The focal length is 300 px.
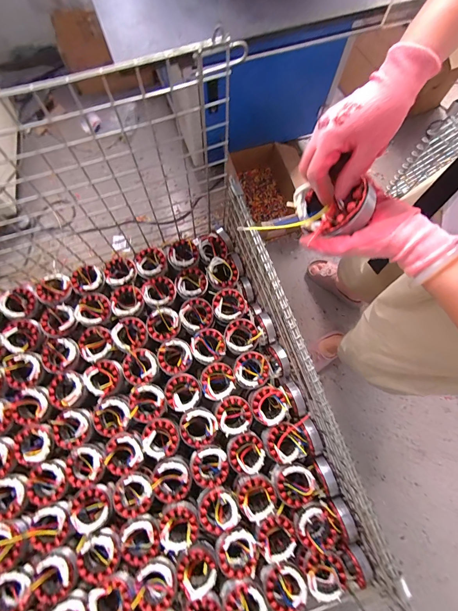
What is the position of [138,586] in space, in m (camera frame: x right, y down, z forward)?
(-0.185, 0.576, 0.624)

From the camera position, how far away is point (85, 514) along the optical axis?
684 millimetres

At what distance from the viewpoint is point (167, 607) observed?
2.071 feet

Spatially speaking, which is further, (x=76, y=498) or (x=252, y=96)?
(x=252, y=96)

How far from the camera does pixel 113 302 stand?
0.794 m

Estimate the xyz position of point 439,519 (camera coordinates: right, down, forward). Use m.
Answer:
(0.704, 0.715, 1.018)

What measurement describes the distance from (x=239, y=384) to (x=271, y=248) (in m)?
0.673

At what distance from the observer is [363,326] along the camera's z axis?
0.705 meters

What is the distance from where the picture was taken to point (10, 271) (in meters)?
0.805

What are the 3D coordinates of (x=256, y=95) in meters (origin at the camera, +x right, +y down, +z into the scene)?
(0.097, -0.730, 1.057)

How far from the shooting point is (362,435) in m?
1.085

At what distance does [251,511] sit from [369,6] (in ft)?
3.362

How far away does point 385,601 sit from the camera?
585mm

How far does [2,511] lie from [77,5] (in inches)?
64.85

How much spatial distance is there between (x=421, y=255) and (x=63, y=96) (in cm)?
173.1

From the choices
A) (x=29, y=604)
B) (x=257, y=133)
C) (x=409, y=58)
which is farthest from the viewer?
(x=257, y=133)

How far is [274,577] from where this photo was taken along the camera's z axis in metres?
0.641

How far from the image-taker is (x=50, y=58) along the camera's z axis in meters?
1.541

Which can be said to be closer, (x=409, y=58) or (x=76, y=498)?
(x=409, y=58)

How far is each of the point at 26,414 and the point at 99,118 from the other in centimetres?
128.4

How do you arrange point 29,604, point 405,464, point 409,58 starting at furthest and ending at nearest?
1. point 405,464
2. point 29,604
3. point 409,58

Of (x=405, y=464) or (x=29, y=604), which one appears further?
(x=405, y=464)

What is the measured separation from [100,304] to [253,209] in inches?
30.64
